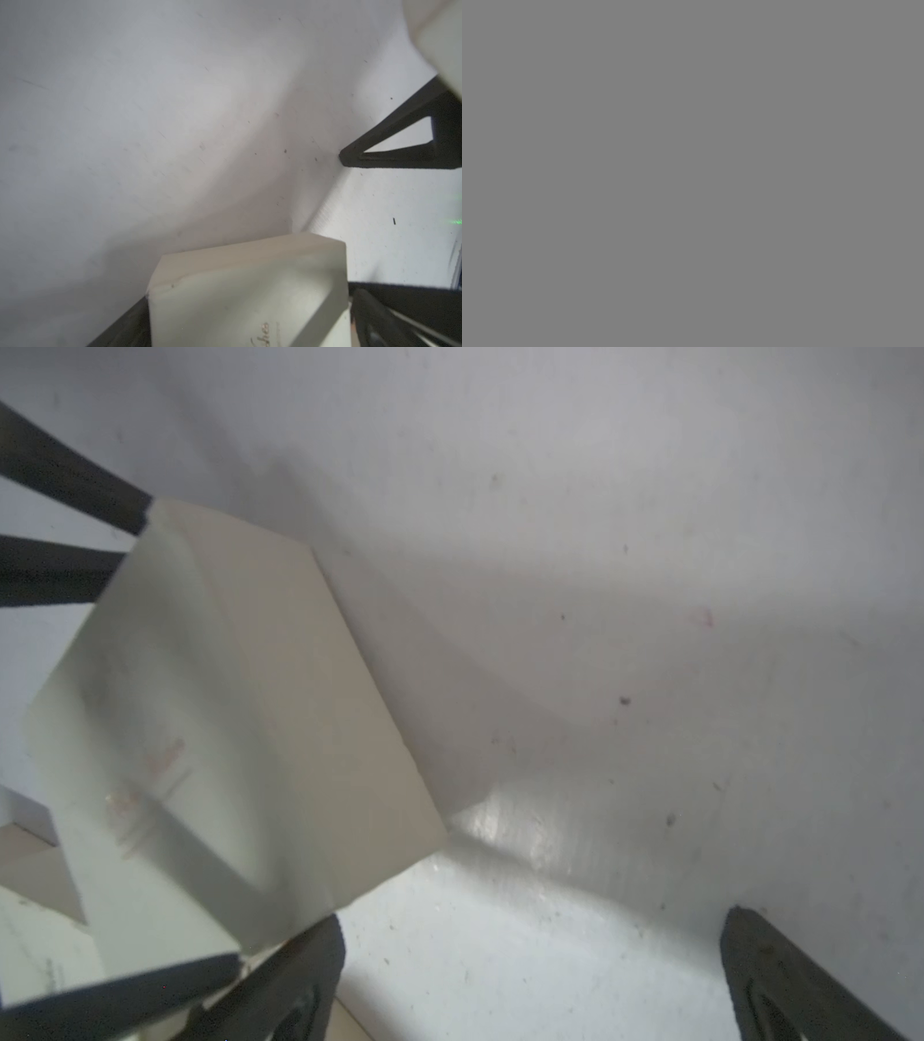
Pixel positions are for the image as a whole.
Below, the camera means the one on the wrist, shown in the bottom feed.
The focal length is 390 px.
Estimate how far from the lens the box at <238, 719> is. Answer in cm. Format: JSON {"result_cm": 8.7}
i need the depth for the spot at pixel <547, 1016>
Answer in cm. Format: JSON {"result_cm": 10.9}
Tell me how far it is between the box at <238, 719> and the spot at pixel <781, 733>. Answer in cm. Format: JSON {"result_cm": 11.8}
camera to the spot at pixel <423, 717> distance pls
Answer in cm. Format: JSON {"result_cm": 11.1}
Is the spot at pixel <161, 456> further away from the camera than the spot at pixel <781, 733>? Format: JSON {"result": true}
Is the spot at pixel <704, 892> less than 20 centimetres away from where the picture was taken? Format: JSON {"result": true}
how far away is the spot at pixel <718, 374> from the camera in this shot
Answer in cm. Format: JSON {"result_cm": 7.6}
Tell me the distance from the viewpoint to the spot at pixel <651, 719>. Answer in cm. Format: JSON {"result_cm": 8.9}
